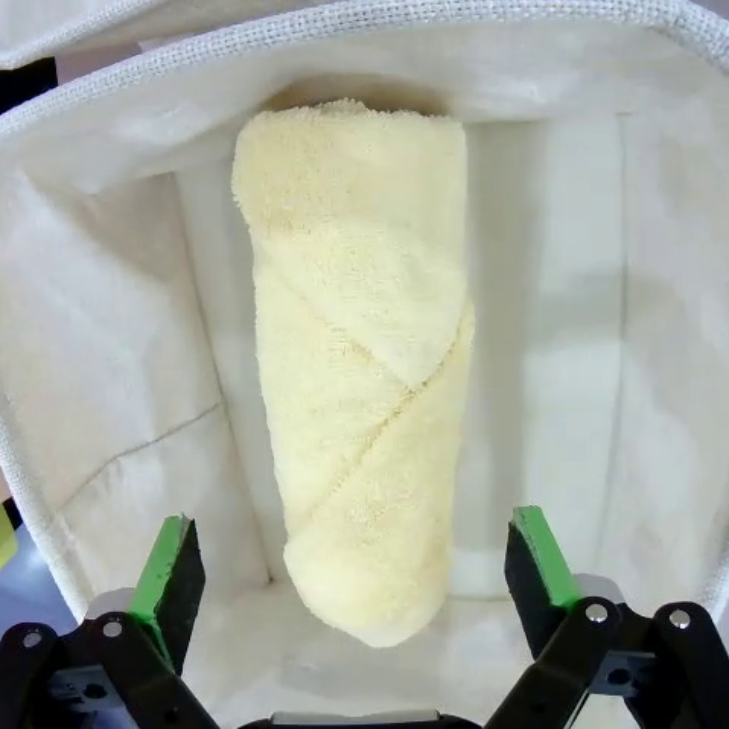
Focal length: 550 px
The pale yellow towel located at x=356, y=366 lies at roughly 7.1 in from the camera.
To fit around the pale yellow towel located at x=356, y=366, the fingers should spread 3.0 in.
